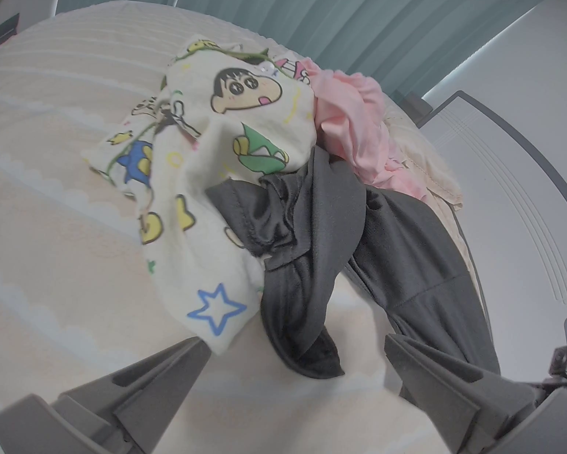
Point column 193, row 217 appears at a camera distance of 90 mm.
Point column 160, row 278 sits 86 mm from the camera.
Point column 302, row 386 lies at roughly 102 mm from the camera.
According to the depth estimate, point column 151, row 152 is 113 mm from the camera.
